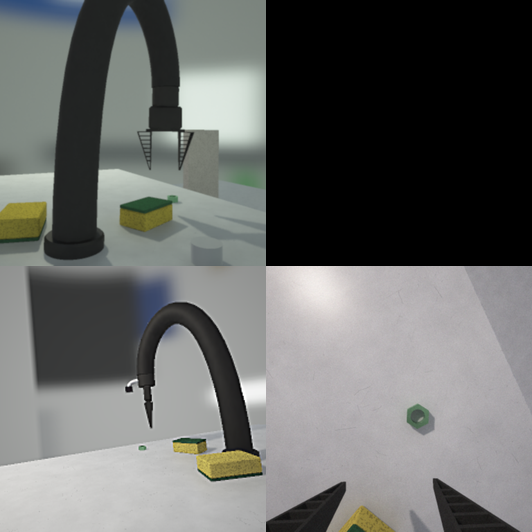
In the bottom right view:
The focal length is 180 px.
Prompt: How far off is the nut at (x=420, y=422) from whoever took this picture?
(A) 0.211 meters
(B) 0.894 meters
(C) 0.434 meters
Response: (A) 0.211 meters

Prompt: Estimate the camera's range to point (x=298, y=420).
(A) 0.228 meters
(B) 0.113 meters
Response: (A) 0.228 meters

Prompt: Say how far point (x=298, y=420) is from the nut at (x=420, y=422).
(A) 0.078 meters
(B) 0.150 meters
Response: (B) 0.150 meters

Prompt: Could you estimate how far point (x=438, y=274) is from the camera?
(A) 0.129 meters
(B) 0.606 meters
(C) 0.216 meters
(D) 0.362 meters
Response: (C) 0.216 meters

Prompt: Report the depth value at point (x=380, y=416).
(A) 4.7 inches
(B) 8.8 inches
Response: (B) 8.8 inches

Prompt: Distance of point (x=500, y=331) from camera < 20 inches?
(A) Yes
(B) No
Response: (B) No

